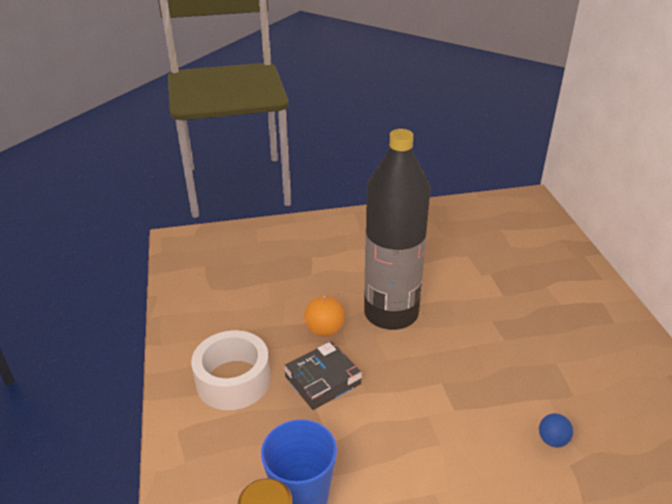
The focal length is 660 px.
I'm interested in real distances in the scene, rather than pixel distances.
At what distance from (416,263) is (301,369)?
221 millimetres

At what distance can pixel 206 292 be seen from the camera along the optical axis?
108.7cm

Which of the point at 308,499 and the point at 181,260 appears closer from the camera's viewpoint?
the point at 308,499

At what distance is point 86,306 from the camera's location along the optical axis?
2292 mm

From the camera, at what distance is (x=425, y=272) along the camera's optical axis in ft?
3.683

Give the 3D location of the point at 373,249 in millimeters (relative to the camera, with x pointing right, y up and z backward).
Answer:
(53, 3, -938)

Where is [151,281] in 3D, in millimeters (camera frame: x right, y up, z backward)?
(-306, -49, -1111)

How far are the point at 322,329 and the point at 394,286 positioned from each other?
0.405 feet

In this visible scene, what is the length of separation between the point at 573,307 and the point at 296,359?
1.498 ft

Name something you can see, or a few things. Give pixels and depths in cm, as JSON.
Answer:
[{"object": "bottle", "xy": [395, 236], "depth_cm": 90.5}, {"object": "ball", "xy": [556, 430], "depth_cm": 81.6}, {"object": "cup", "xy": [301, 459], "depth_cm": 78.2}]

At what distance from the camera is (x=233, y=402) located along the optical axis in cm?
88.7

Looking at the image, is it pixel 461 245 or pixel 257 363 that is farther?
pixel 461 245

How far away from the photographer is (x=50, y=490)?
1.735 m

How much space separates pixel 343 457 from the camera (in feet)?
2.739

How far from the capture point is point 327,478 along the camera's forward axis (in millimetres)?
712

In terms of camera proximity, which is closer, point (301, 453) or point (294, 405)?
point (301, 453)

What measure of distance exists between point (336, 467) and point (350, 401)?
0.105 meters

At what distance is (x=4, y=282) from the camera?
7.864 ft
